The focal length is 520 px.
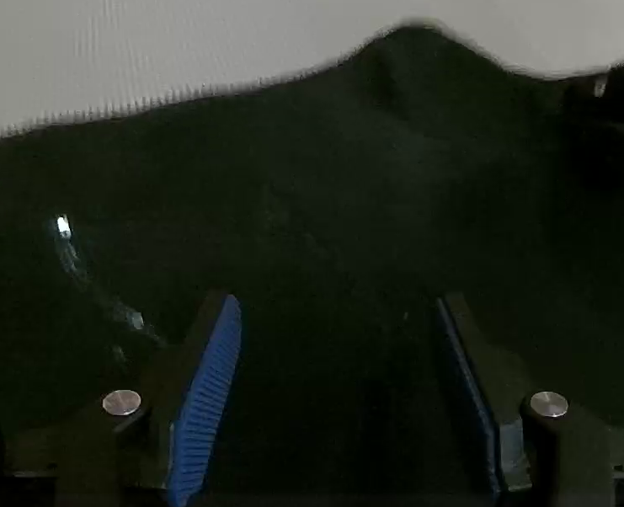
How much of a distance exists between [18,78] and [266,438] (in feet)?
0.57

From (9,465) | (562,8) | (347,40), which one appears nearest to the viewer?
(9,465)

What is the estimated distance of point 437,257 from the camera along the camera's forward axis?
176mm

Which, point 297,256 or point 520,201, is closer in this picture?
point 297,256

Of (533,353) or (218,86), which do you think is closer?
(533,353)

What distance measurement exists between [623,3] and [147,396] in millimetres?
474

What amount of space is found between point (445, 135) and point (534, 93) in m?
0.06

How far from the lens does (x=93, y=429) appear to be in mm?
76

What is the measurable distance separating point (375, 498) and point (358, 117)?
135 mm

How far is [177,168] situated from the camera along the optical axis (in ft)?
0.54

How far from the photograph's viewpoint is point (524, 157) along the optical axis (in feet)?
0.68

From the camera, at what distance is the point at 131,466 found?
0.07 metres

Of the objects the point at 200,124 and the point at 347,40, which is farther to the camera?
the point at 347,40

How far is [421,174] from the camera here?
0.622 ft

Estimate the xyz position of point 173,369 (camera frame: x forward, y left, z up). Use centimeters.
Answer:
(9.3, 2.6, -2.2)

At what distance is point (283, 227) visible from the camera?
165mm

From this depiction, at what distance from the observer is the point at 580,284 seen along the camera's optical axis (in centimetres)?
18.6

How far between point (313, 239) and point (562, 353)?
0.321 feet

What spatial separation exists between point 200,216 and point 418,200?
0.255ft

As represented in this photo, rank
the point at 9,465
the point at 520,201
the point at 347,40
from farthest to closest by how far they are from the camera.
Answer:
the point at 347,40
the point at 520,201
the point at 9,465

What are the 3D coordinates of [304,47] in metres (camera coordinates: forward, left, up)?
(0.233, 0.004, 0.097)

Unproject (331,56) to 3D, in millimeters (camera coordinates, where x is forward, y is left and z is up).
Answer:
(234, -9, 93)

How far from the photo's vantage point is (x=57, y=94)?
19.0cm
